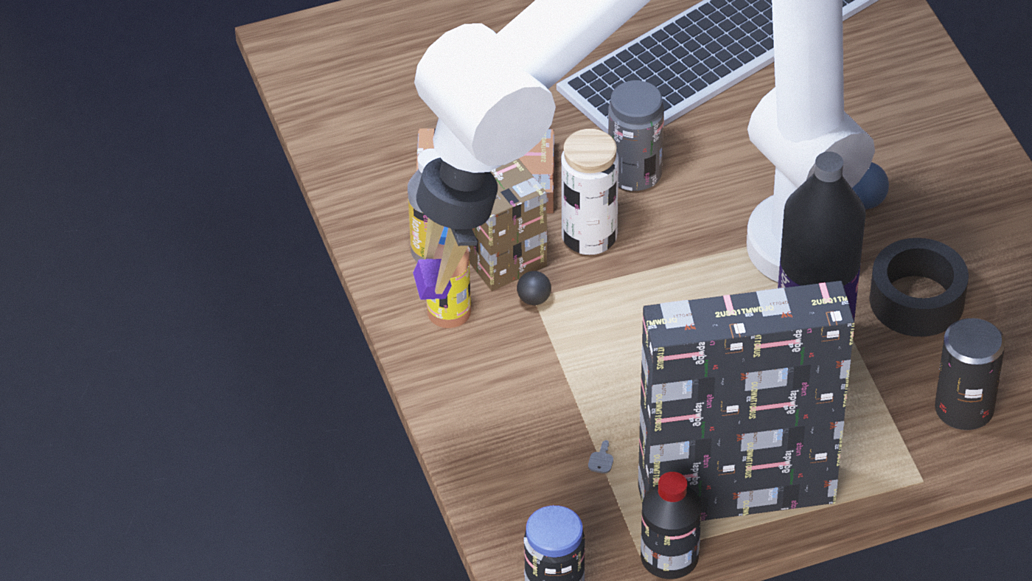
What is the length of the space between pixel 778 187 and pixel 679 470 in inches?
16.10

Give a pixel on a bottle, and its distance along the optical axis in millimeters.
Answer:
(671, 528), 3239 millimeters

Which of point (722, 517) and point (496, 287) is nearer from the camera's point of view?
point (722, 517)

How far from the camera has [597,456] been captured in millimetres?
3412

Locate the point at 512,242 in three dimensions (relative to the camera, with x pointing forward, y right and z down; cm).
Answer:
(353.9, -0.4, -5.5)

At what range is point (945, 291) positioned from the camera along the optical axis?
3508 mm

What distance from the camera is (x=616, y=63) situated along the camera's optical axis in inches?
149.70

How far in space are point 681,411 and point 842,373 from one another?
0.559ft

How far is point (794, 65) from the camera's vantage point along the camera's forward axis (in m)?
3.34

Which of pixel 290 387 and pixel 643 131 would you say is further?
pixel 290 387

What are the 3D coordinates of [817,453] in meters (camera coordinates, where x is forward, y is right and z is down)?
(3.296, 0.320, 0.173)

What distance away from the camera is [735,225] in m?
3.64

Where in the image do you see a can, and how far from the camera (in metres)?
(969, 374), 3.359 metres

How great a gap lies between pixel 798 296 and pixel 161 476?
4.833ft

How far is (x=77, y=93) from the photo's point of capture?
489.3 cm

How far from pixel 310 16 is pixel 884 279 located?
2.747 feet

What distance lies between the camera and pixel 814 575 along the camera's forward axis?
4256mm

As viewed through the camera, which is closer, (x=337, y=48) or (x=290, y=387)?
(x=337, y=48)

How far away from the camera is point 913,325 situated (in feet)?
11.53
